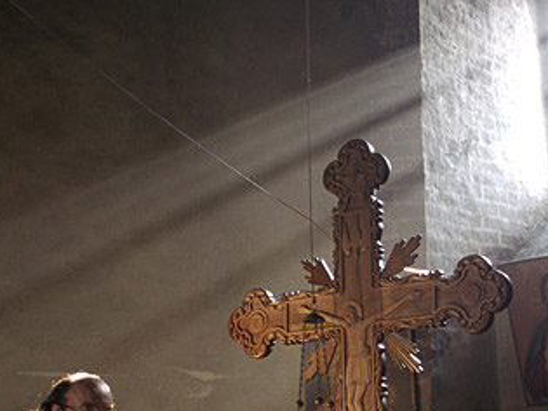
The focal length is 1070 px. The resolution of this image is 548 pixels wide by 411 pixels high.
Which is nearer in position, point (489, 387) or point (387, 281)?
point (387, 281)

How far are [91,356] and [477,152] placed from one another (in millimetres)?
4045

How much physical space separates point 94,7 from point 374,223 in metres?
4.35

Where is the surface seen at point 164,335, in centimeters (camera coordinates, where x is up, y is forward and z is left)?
(-104, 853, 88)

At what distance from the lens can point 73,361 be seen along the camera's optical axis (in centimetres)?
809

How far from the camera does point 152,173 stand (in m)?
8.83

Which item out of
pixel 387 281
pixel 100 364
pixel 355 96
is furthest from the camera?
pixel 355 96

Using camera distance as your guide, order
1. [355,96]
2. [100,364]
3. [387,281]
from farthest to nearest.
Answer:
[355,96] → [100,364] → [387,281]

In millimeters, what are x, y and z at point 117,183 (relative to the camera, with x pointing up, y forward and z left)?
(172, 8649, 1257)

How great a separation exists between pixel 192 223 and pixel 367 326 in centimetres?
384

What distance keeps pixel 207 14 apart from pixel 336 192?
428cm

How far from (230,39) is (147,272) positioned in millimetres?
2257

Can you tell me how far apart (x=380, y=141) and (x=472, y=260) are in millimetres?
4564

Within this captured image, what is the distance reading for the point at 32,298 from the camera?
26.3ft

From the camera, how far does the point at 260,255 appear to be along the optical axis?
9.14 meters

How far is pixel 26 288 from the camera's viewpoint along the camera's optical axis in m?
8.03

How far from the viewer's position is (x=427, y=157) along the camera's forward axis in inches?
371

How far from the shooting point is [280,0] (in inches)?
385

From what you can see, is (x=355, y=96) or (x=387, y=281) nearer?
(x=387, y=281)

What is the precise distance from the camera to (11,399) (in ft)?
25.5

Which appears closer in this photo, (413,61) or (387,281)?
(387,281)

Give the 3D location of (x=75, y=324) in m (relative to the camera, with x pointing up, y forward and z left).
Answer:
(-0.91, 8.16, 1.51)

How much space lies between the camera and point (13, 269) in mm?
8007
